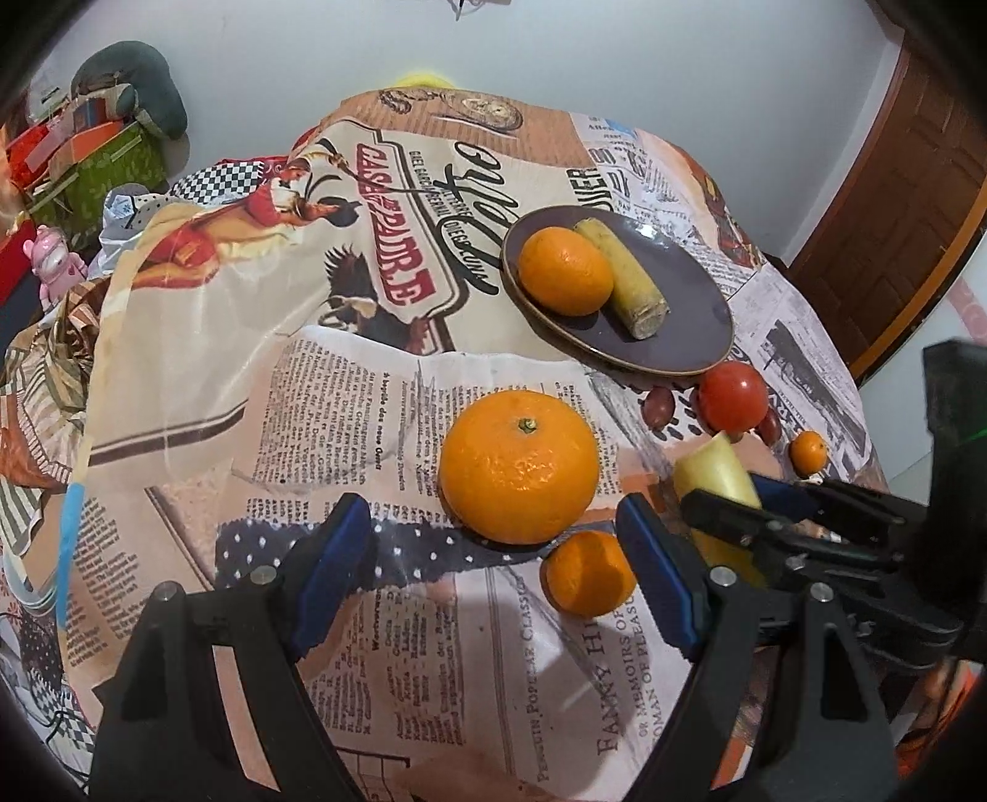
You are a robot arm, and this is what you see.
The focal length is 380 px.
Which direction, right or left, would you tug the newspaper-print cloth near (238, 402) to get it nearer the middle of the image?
right
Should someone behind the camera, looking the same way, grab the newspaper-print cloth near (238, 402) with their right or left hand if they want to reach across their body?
right
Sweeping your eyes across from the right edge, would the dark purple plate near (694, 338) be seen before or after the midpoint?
before
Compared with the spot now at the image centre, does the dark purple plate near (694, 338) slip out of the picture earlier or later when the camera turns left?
earlier
